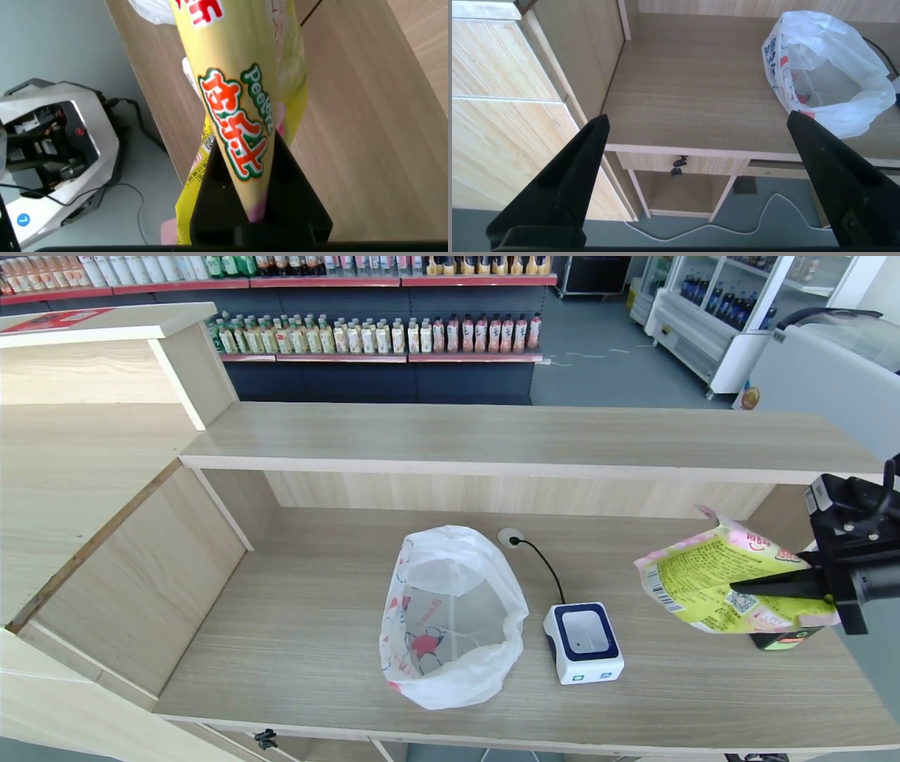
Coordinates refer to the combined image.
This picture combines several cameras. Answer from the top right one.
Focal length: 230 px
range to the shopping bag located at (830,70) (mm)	565
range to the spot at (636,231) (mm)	1021
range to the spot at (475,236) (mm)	1122
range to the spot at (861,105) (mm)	375
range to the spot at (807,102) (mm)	504
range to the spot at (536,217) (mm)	72
